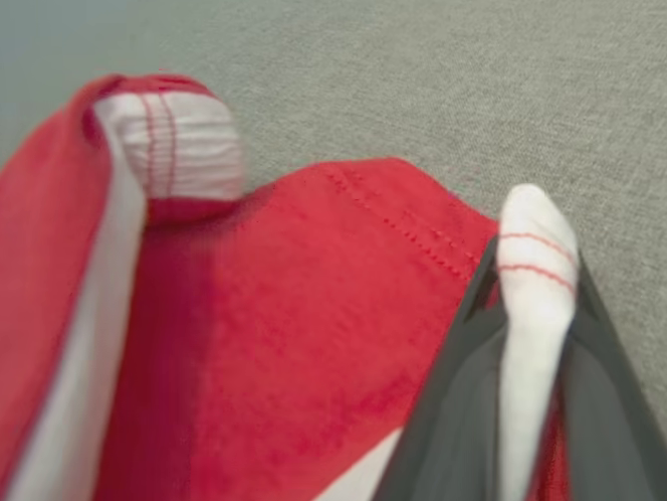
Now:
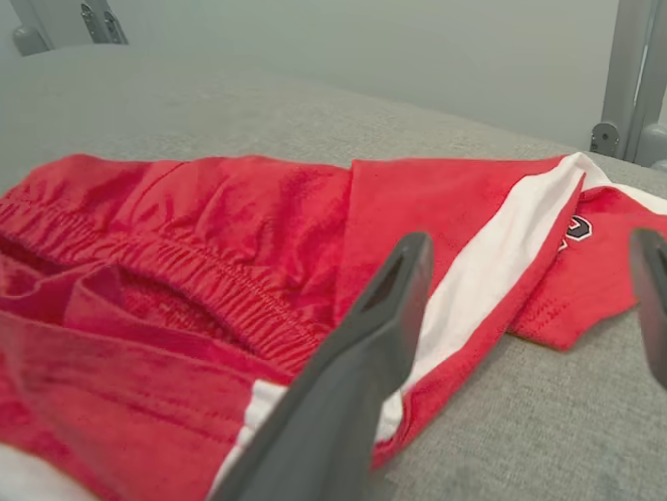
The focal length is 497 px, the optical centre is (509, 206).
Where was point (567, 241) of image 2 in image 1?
moved
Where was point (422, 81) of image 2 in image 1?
out of view
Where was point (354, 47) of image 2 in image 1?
out of view
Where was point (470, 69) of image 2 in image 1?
out of view
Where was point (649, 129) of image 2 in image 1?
out of view
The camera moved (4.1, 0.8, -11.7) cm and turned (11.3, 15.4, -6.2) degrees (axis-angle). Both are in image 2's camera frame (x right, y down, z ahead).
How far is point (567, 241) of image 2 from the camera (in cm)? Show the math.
Match in image 1: it moved, so can't triangulate
Depth by eye ≈ 22.9 cm
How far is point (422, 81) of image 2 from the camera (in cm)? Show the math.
Match in image 1: out of view, so can't triangulate
Depth by eye ≈ 65.9 cm
